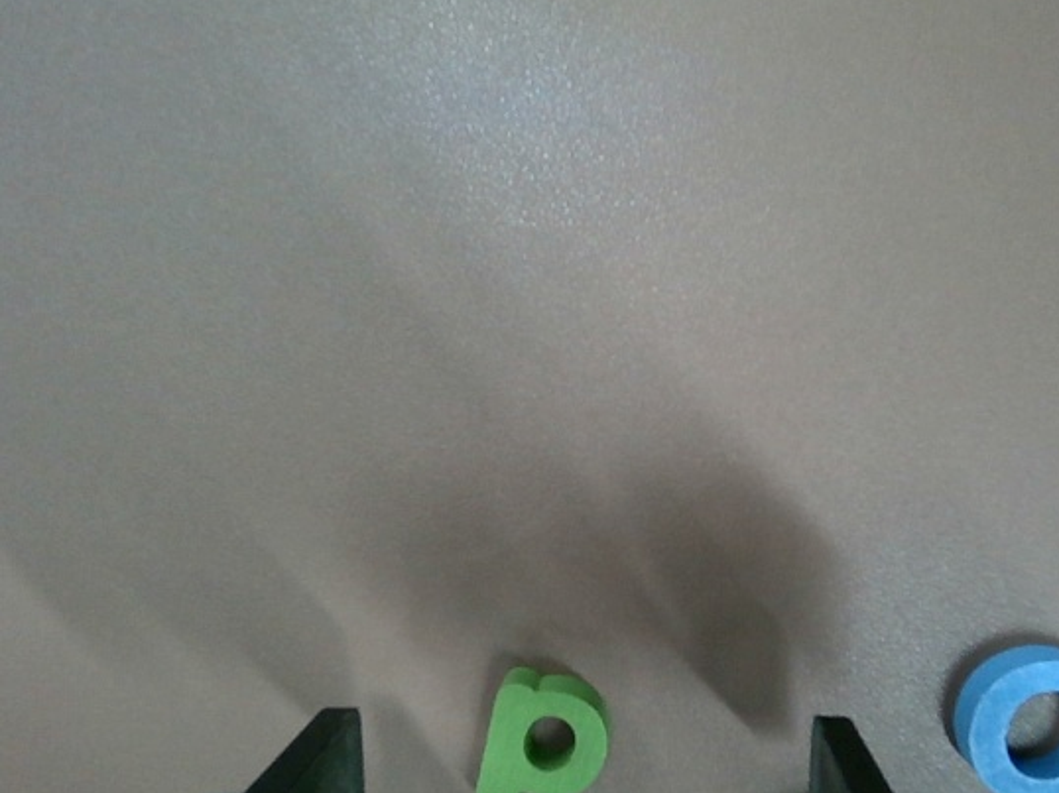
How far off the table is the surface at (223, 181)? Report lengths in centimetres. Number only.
0.0
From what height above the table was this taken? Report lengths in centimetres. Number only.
15.2
